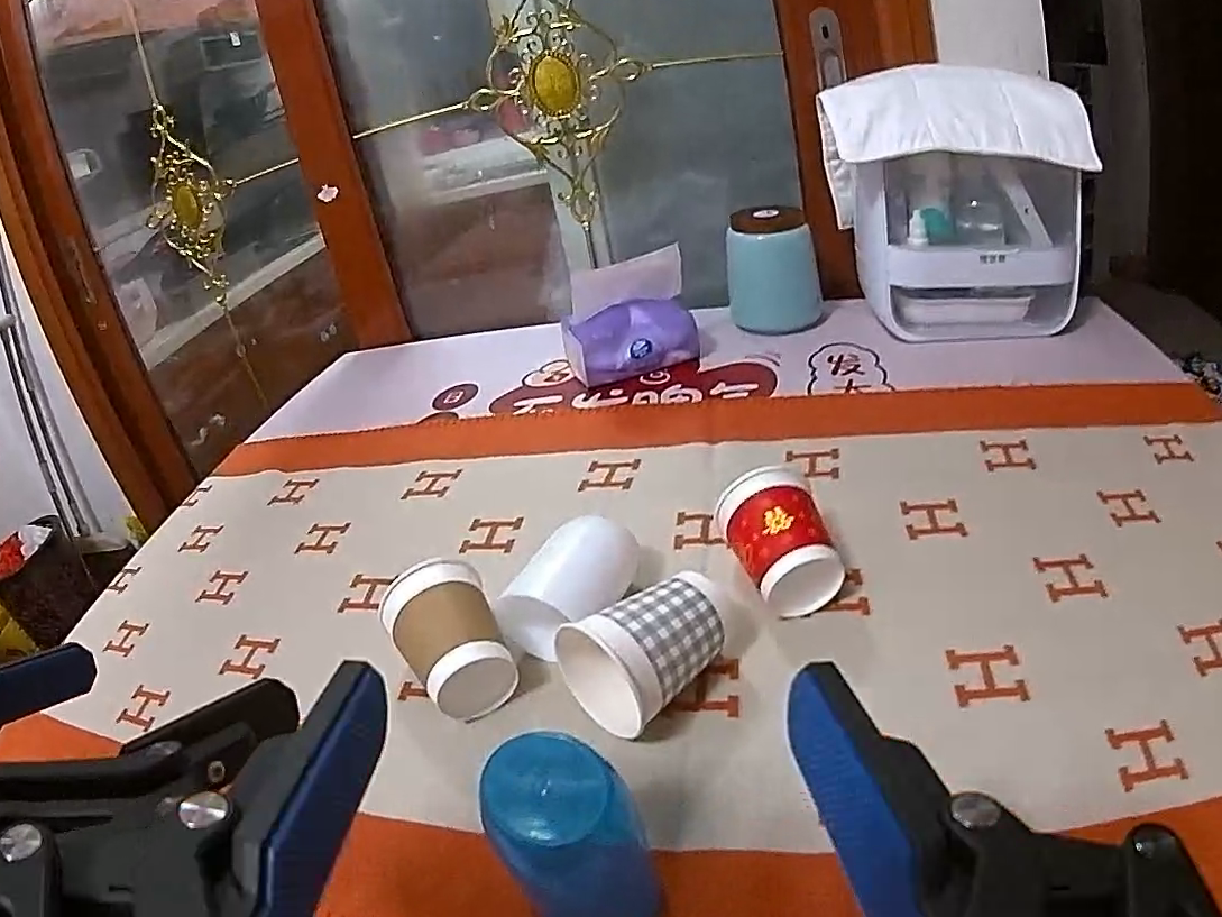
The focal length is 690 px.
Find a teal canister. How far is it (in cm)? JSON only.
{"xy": [774, 285], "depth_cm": 73.0}
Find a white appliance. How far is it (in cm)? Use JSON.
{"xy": [955, 168], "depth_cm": 58.4}
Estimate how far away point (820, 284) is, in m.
0.83
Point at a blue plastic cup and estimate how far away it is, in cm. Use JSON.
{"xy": [562, 823], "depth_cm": 22.9}
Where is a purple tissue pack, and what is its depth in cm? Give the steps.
Pixel: (637, 336)
Opposite edges: (565, 356), (694, 321)
Apparent span = √((694 - 565)² + (356 - 321)²) = 134 px
Physical span ≈ 14.5 cm
Depth = focal length · physical span / apparent span = 690 · 14.5 / 134 = 74.7 cm
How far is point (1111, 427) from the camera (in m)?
0.49
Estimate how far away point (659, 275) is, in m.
0.71
